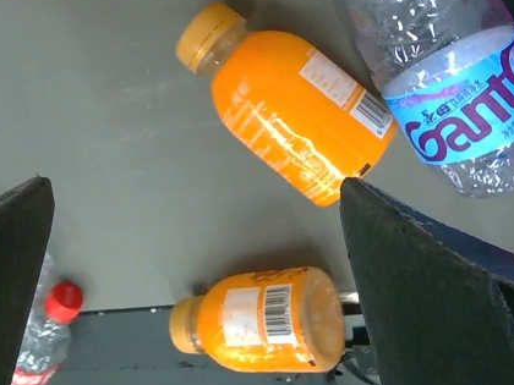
Compared with the jaws, the blue-capped bottle at pixel (457, 76) is off to the right.
The approach depth from the fingertips to the orange bottle at pixel (310, 121) is about 0.07 metres.
In this image, the depth of the blue-capped bottle at pixel (457, 76) is roughly 0.20 metres.
The side-to-side move that centers the gripper on the orange bottle at pixel (310, 121) is 0.05 metres right.
